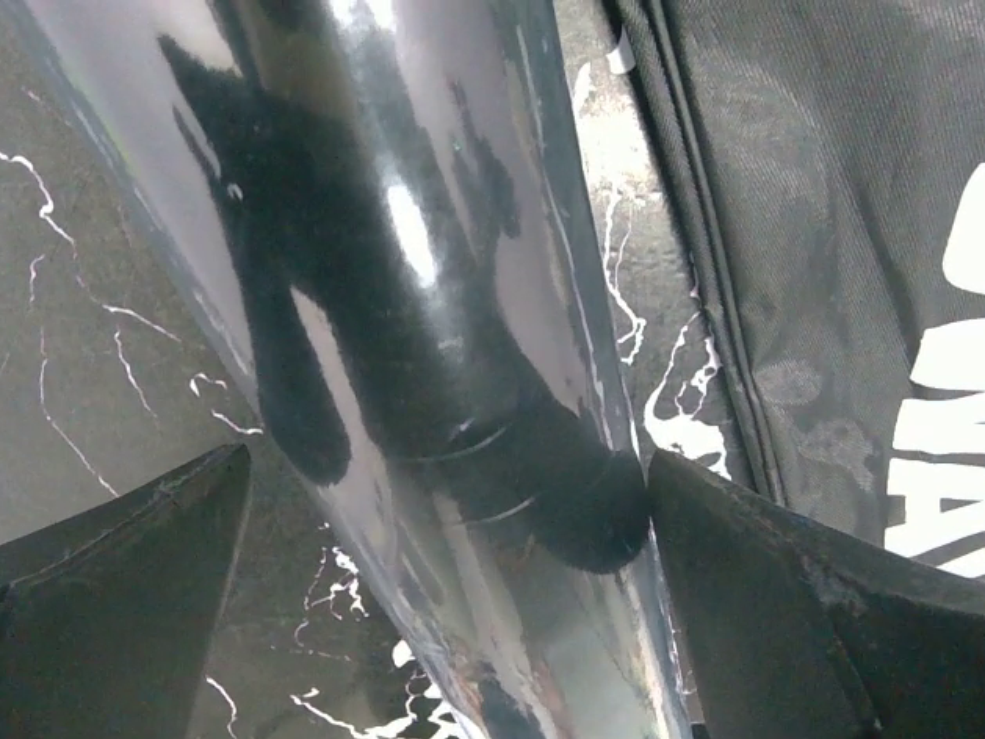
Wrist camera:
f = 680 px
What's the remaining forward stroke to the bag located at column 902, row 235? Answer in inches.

About 1.6 in

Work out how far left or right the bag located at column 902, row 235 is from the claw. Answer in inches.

Right 4.0 in

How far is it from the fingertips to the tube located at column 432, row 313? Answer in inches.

About 2.4 in

